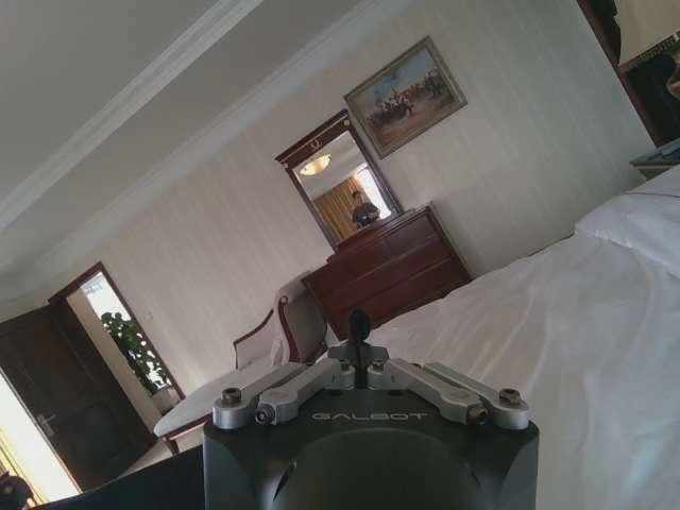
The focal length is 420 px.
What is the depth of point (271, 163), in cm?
374.4
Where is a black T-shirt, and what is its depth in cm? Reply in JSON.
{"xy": [367, 213], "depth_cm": 359.0}
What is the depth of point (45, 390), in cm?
413.1
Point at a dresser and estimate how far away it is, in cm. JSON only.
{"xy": [400, 265], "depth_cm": 315.0}
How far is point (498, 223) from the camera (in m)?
3.363
